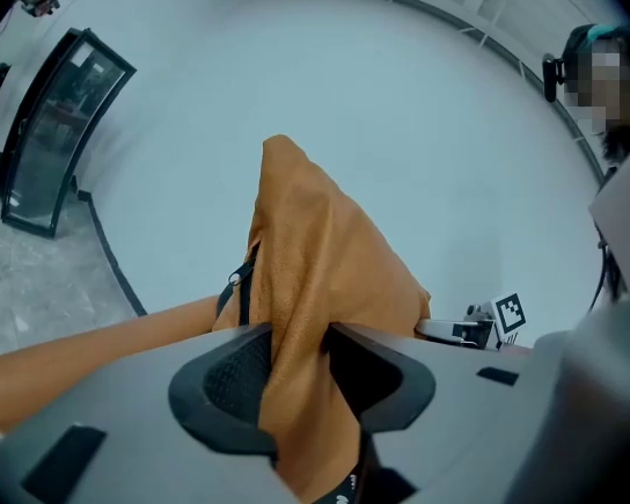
What's the distance from my viewpoint to the spot at pixel (255, 181), in metres? Tell me briefly.

About 0.599 m.

Depth estimate for the spot at pixel (366, 108), please. (in metres) Answer in a sentence.

The depth is 0.567 m.

Guess how far the spot at pixel (386, 155) is from the lens. (in metres) Tell me briefly.

Looks like 0.568 m.

Find the distance between the spot at pixel (180, 196) and the camera. (in metres) Answer in a sentence.

The spot at pixel (180, 196) sits about 0.630 m away.

Range to the spot at pixel (394, 188), in metres? Answer in a sentence.

It's 0.569 m away.

the depth at the spot at pixel (242, 140), in metres? Tell me briefly.

About 0.604 m.

